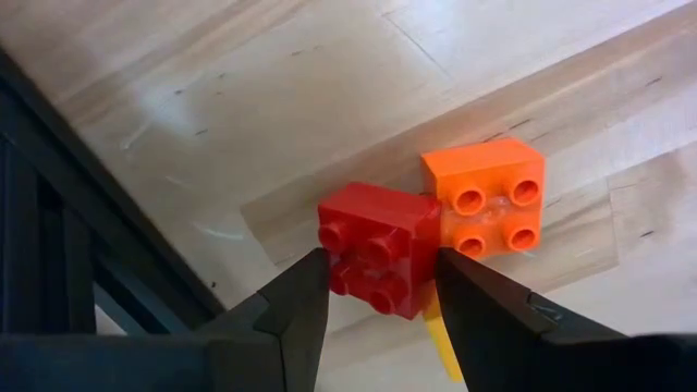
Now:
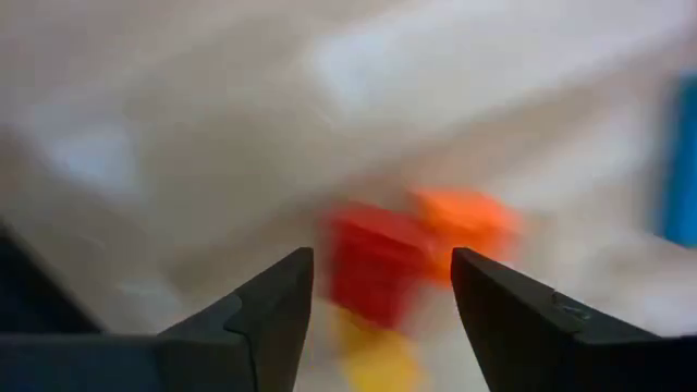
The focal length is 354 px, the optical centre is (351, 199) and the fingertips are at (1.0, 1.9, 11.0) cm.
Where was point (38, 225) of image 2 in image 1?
[127, 167]
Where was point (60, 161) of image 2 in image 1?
[147, 107]
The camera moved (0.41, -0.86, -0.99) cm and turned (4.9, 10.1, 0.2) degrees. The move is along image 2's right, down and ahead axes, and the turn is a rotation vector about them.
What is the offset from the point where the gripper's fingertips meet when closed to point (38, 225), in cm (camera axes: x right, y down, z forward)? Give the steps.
In image 1: (127, 167)
Lens distortion: small
Corrected for the turn = (127, 167) rotated by (-4.9, -10.1, -0.2) degrees = (29, 196)
Parallax in y = 196 - 225 = -29 px
Pixels from centre = 196 - 199 = -3 px
Depth = (focal length × move down - pixels from centre × move ahead) / parallax = (354 × (-0.86) - (-3) × (-0.99)) / (-29) = (-304.44 - 2.97) / (-29) = -307.41 / (-29) = 10.6 cm
Right of the camera = (x - centre x) × depth / focal length = (38 - 351) × 10.6 / 354 = -9.4 cm
Down from the camera = (y - centre y) × depth / focal length = (225 - 199) × 10.6 / 354 = 0.8 cm
From the fingertips = (right, down, depth) - fingertips = (-9.4, 0.8, 10.6) - (1.0, 1.9, 11.0) = (-10.4, -1.1, -0.4) cm
Is that point where the fingertips would close? no
